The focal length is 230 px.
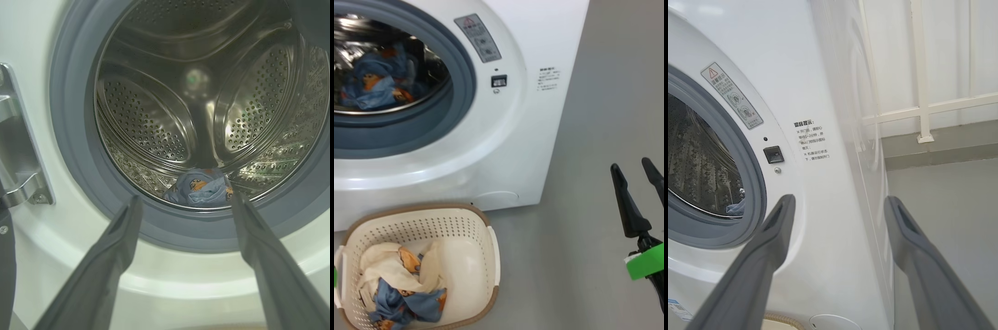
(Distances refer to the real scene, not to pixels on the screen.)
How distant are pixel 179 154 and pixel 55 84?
419 millimetres

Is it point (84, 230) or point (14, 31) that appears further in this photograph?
point (84, 230)

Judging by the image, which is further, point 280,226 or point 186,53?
point 186,53

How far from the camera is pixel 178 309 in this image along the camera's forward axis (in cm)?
34.1

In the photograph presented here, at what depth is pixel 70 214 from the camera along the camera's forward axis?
25.7 centimetres

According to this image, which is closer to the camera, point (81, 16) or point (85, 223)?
point (81, 16)

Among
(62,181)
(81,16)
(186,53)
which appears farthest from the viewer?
(186,53)

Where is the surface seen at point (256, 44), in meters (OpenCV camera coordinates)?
(0.184, -0.248, 0.438)

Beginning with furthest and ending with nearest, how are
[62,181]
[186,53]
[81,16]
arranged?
[186,53] > [62,181] > [81,16]

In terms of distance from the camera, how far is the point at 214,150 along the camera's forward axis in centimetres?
57.5

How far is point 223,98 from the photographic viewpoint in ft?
1.67

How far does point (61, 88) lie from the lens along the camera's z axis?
0.605ft

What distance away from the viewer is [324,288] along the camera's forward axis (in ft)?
1.05

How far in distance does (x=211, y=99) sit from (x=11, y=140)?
0.41m

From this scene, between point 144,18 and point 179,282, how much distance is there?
434 mm

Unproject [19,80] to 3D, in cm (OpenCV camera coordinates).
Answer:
(-11.2, -6.5, 18.5)

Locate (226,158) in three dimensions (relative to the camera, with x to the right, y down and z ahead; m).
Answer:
(0.160, -0.017, 0.582)

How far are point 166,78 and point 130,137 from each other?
0.529 feet

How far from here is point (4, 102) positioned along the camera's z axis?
0.18 meters

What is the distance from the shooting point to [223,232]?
299mm

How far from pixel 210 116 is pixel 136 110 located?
0.17 meters

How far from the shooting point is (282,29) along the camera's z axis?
0.41m

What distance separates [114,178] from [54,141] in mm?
78
